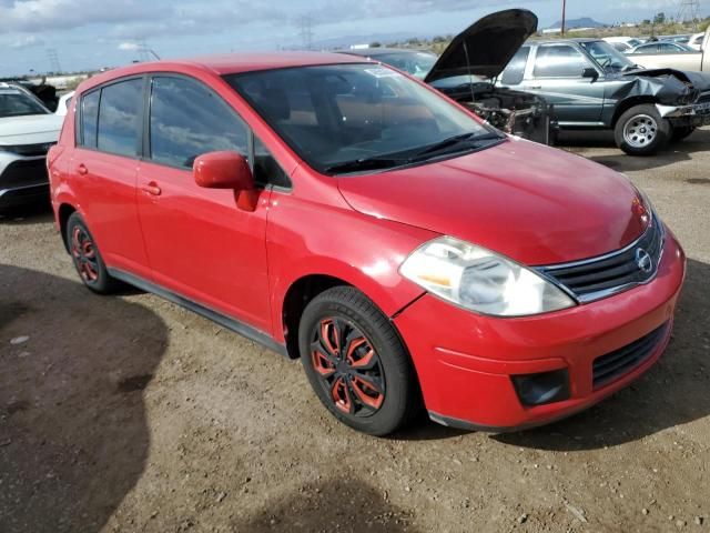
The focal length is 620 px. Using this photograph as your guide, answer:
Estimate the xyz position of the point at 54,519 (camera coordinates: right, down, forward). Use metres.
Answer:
(-1.25, 1.05, 2.57)

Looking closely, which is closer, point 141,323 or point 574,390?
point 574,390

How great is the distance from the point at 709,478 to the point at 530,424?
77 centimetres

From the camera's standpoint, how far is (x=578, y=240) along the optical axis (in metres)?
2.48

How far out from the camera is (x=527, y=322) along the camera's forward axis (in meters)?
2.31

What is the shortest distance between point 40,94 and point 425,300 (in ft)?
46.4

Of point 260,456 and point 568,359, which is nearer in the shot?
point 568,359

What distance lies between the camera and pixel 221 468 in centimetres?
281

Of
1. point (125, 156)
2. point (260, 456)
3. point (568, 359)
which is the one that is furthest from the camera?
point (125, 156)

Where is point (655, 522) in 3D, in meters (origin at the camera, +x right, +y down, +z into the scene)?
(1.12, 0.96, 2.31)

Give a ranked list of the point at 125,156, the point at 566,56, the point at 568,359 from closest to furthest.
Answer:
the point at 568,359 → the point at 125,156 → the point at 566,56

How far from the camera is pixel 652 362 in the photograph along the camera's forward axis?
9.02 ft

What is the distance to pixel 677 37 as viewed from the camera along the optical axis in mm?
28156

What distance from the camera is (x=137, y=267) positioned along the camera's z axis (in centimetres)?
418

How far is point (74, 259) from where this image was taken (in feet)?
16.7

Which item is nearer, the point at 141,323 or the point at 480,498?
the point at 480,498

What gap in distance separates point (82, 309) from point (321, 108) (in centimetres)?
271

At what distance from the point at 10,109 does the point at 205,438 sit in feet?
26.3

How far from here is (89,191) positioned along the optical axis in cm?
440

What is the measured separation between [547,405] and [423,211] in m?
0.92

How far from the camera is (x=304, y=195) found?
286 cm

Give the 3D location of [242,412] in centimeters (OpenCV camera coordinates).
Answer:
(-59, 77, 323)

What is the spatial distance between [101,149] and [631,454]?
3.77 meters
